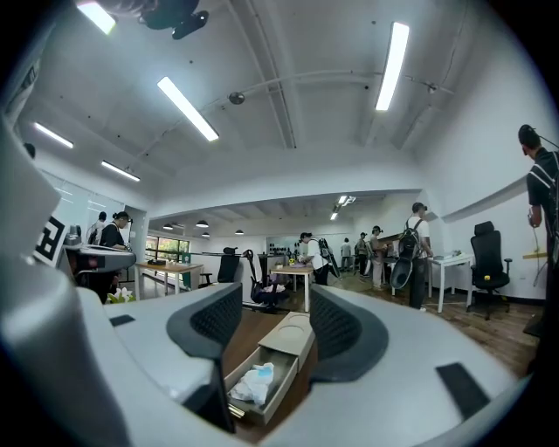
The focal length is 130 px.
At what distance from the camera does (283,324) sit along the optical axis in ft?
1.246

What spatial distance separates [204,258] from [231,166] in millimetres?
2343

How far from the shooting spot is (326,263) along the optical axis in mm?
2326

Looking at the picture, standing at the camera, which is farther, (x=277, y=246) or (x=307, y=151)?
(x=277, y=246)

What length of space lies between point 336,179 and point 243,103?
2.264 meters

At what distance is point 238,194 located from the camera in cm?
290.4

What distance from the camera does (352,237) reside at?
5261 mm

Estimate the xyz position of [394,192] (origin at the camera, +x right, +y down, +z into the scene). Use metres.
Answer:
(2.380, -0.584, 2.153)

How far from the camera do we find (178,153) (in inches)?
116.43

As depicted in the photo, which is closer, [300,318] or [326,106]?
[300,318]

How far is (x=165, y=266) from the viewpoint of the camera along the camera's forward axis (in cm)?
177.9

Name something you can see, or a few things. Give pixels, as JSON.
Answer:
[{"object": "box", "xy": [279, 344]}]

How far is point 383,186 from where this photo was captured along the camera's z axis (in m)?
2.120

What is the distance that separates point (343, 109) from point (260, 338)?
3104 millimetres

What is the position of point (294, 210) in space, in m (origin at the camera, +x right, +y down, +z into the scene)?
(0.711, -0.438, 5.631)

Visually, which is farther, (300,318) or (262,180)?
(262,180)

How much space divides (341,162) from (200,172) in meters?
3.734

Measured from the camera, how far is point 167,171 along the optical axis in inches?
143.30
